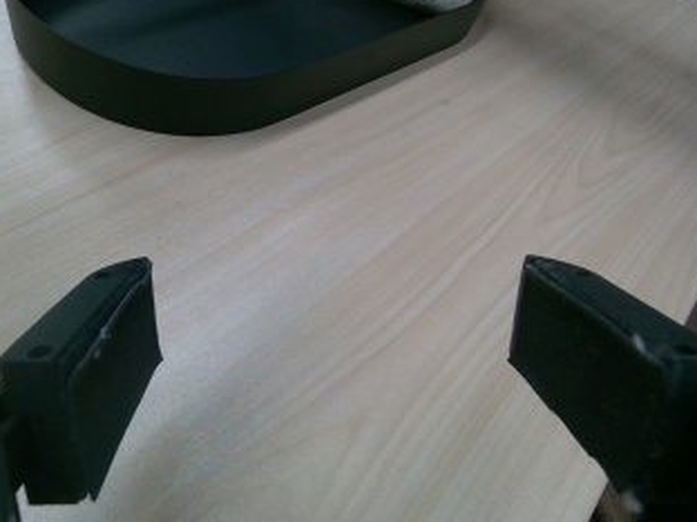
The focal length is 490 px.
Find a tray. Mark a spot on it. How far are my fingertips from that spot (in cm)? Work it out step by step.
Where the fingertips would meet: at (329, 286), depth: about 11.4 cm
Tray: at (184, 59), depth: about 22.7 cm
Ahead = object depth - fingertip depth = 22.7 - 11.4 = 11.3 cm
Right of the fingertips: about -5.9 cm
Down from the fingertips: about -10.0 cm
Distance = sqrt(ahead^2 + right^2 + down^2) = sqrt(11.3^2 + (-5.9)^2 + (-10.0)^2) = 16.2 cm
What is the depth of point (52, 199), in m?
0.170
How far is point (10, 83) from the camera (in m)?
0.194
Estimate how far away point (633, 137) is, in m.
0.284
